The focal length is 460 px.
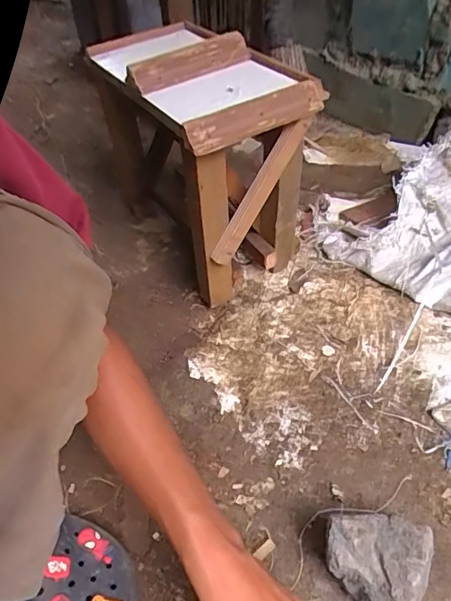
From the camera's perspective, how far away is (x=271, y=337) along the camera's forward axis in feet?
2.329

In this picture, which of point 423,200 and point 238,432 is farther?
point 423,200

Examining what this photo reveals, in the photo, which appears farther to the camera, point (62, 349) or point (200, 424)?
point (200, 424)

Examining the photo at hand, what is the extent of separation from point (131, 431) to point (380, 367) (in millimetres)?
395

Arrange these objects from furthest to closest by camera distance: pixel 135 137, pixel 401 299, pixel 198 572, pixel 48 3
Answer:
pixel 48 3 → pixel 135 137 → pixel 401 299 → pixel 198 572

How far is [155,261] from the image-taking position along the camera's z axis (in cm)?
86.1

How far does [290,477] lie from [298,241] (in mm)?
446

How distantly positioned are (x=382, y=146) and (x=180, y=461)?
941 mm

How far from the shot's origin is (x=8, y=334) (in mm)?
186

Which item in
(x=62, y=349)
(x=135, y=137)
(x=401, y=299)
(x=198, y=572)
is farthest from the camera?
(x=135, y=137)

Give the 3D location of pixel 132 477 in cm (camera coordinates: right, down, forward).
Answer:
(-7.7, 14.7, 38.5)

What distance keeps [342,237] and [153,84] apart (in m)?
0.407

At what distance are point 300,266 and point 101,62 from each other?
1.508ft

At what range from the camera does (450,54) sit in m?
0.931

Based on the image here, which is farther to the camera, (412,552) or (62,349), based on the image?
(412,552)

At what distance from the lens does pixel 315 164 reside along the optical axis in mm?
1058

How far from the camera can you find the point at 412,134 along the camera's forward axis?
1.084 metres

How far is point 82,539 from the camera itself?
49.6cm

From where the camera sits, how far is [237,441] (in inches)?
23.34

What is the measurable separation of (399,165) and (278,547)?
800mm

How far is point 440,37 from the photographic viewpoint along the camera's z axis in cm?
96.0

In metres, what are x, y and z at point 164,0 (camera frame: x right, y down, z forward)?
(-0.133, -0.650, 1.007)

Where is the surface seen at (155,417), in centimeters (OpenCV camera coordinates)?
(-6.1, 10.2, 40.5)
